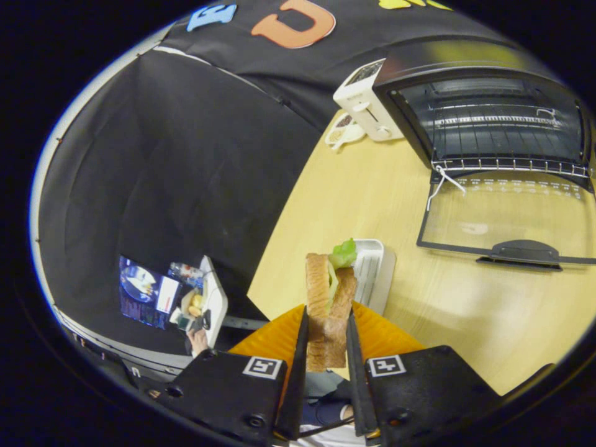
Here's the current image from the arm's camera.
does the spot at pixel <368, 143> sit closer to the lens than the spot at pixel <249, 95> does
Format: JSON
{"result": true}
What's the depth of the spot at pixel <275, 204> in this frame (mm)? Roughly is fine. Format: JSON
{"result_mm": 1053}
Find the distance between the white pop-up toaster and the camera. [mm] Roughly is fine. Format: JSON
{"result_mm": 288}
The spot at pixel <164, 307> or the white ridged tray, which one's closer? Format: JSON
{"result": "white ridged tray"}
